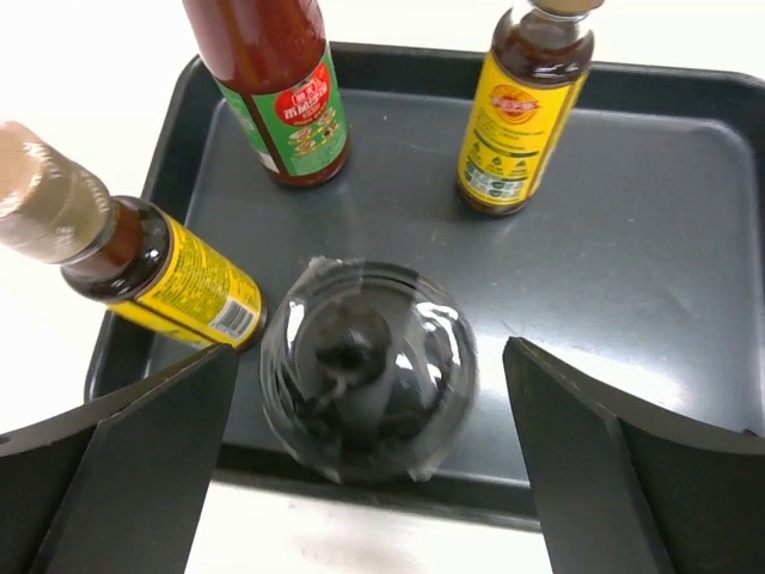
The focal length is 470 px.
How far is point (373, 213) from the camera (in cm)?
26.3
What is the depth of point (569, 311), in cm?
24.2
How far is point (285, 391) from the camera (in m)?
0.12
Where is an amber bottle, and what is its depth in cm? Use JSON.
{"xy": [543, 42], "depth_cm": 15.4}
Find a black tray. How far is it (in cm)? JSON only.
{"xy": [625, 269], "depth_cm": 24.7}
